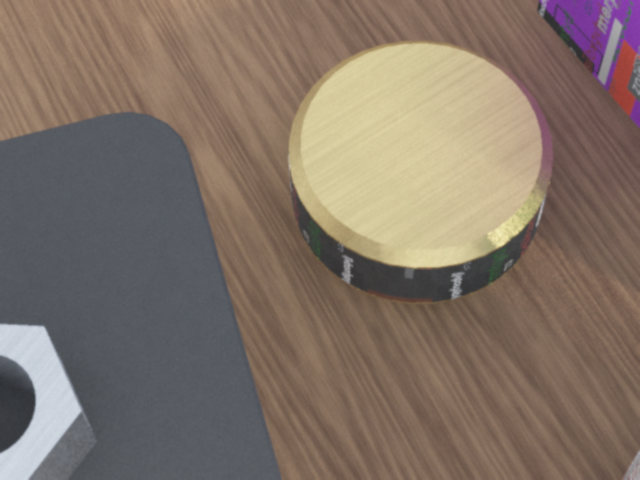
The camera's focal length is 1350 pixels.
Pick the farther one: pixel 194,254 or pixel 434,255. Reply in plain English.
The more distant is pixel 434,255.

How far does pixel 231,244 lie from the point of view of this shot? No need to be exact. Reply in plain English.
0.45 m, roughly.

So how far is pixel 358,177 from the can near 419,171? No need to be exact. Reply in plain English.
Close to 0.02 m.

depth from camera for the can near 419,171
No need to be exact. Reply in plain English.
I'd estimate 0.42 m.

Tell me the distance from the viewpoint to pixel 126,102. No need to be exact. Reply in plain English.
Roughly 0.48 m from the viewpoint.

